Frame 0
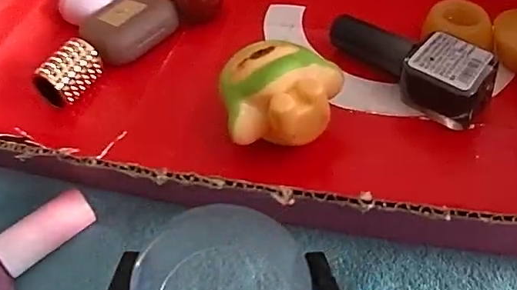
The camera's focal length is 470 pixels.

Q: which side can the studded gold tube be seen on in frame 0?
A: Left
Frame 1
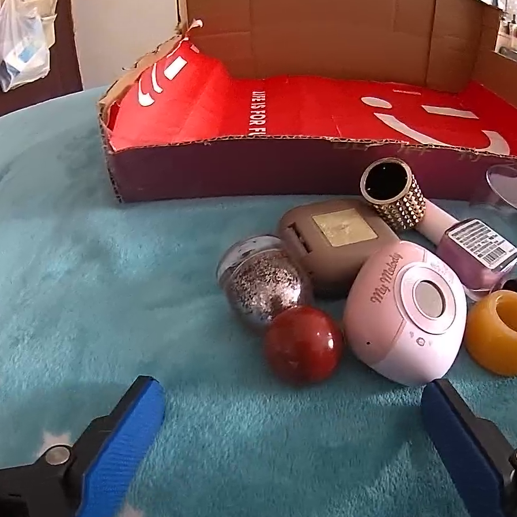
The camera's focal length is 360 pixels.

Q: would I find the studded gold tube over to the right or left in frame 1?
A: Right
